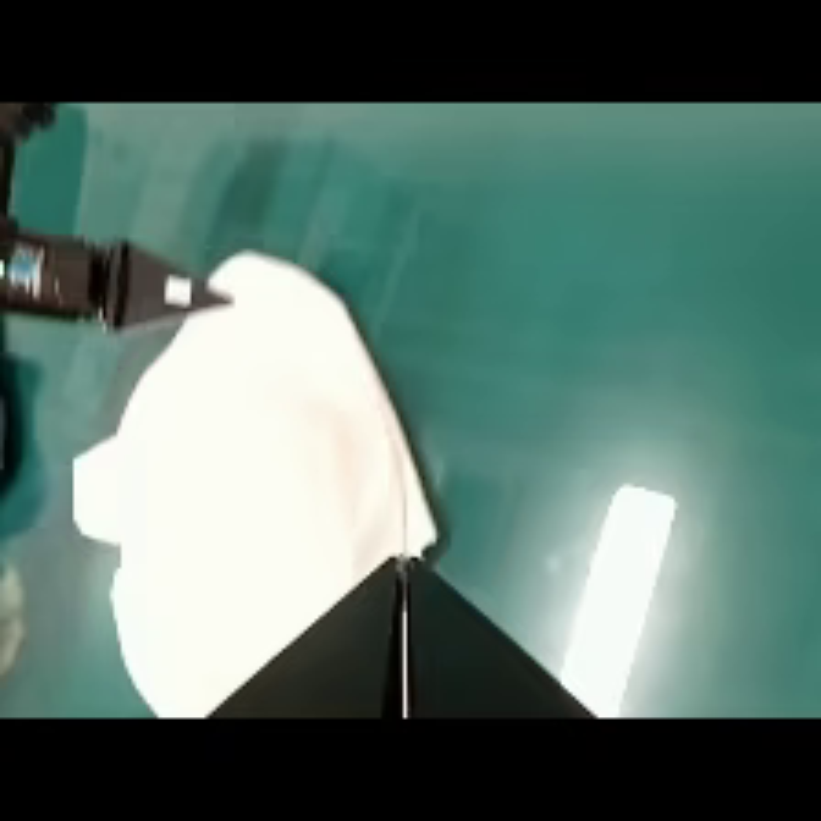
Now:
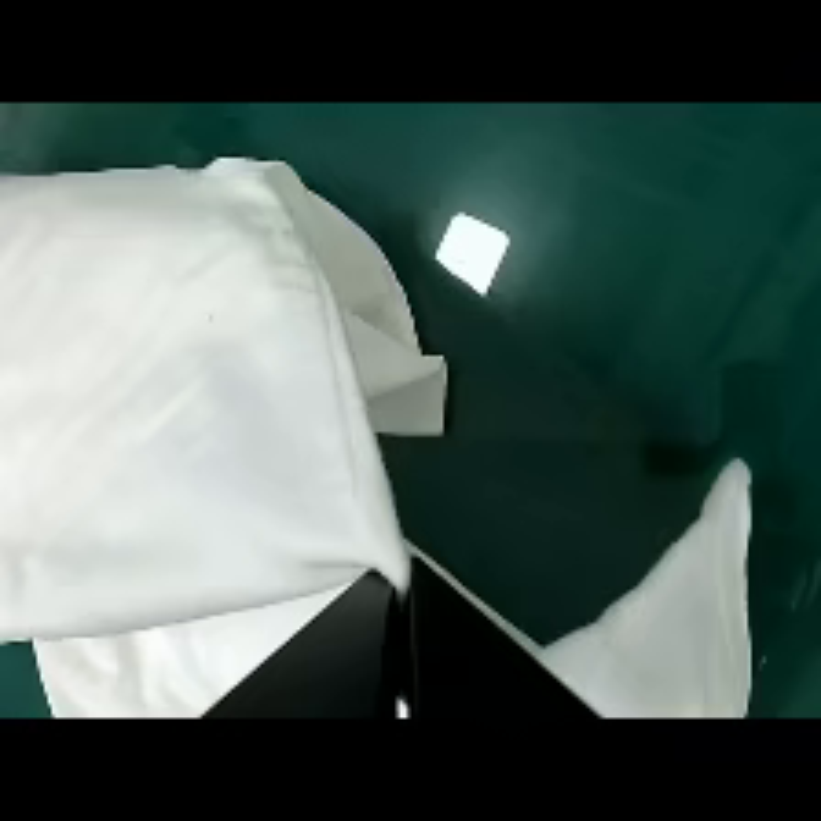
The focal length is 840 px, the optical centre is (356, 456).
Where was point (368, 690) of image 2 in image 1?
on the gripper
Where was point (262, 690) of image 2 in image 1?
on the gripper
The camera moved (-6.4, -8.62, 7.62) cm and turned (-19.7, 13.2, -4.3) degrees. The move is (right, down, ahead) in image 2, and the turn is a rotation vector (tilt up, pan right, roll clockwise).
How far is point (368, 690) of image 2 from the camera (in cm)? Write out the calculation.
In image 1: it moves with the camera, so can't triangulate
Estimated depth ≈ 10.9 cm
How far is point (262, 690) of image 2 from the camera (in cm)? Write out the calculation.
In image 1: it moves with the camera, so can't triangulate
Estimated depth ≈ 10.8 cm
